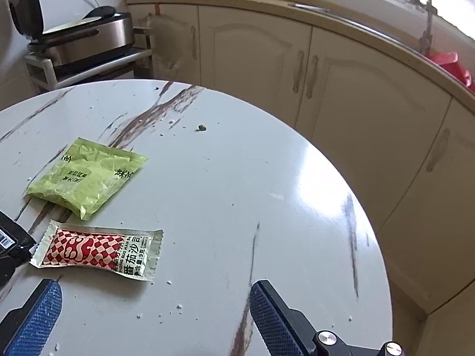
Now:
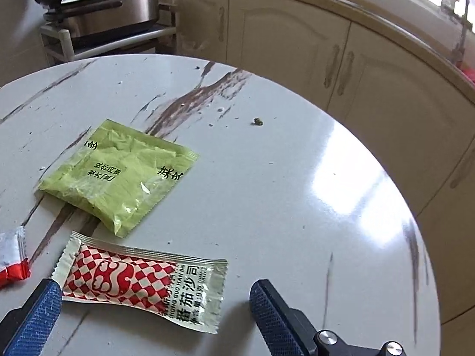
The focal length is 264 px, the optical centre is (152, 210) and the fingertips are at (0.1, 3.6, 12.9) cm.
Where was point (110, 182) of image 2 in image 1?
[79, 183]
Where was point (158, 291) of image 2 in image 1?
[110, 254]
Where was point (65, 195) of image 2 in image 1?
[46, 196]
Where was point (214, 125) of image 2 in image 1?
[164, 135]
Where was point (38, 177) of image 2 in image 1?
[26, 185]
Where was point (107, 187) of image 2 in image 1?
[76, 186]
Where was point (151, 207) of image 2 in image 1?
[107, 198]
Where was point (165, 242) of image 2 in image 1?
[119, 222]
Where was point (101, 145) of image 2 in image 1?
[74, 158]
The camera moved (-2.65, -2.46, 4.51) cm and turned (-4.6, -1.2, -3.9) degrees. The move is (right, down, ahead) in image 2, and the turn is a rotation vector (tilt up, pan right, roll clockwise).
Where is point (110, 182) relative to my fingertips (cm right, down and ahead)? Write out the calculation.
Same point in image 1: (79, 183)
Lens distortion: small
Without the rotation = (79, 183) rotated by (4.6, 1.2, 3.9) degrees = (87, 157)
Shift in y = 157 − 182 = -25 px
Pixels from centre = 157 − 210 = -53 px
Depth = (focal length × move down − pixels from centre × move ahead) / shift = (264 × (-2.46) − (-53) × 4.51) / (-25) = (-649.44 − (-239.03)) / (-25) = -410.41 / (-25) = 16.4 cm
Right of the camera = (x − centre x) × depth / focal length = (110 − 152) × 16.4 / 264 = -2.6 cm
Down from the camera = (y − centre y) × depth / focal length = (182 − 210) × 16.4 / 264 = -1.7 cm
From the fingertips = (right, down, depth) − fingertips = (-2.6, -1.7, 16.4) − (0.1, 3.6, 12.9) = (-2.7, -5.3, 3.5) cm
Would closing now pinch that exact spot? no
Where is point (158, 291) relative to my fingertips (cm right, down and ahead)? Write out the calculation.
Same point in image 1: (110, 254)
Lens distortion: small
Without the rotation = (110, 254) rotated by (4.6, 1.2, 3.9) degrees = (114, 230)
Shift in y = 230 − 291 = -61 px
Pixels from centre = 230 − 210 = 20 px
Depth = (focal length × move down − pixels from centre × move ahead) / shift = (264 × (-2.46) − 20 × 4.51) / (-61) = (-649.44 − 90.2) / (-61) = -739.64 / (-61) = 12.1 cm
Right of the camera = (x − centre x) × depth / focal length = (158 − 152) × 12.1 / 264 = 0.3 cm
Down from the camera = (y − centre y) × depth / focal length = (291 − 210) × 12.1 / 264 = 3.7 cm
From the fingertips = (right, down, depth) − fingertips = (0.3, 3.7, 12.1) − (0.1, 3.6, 12.9) = (0.2, 0.1, -0.8) cm
Would closing now pinch that exact spot? yes
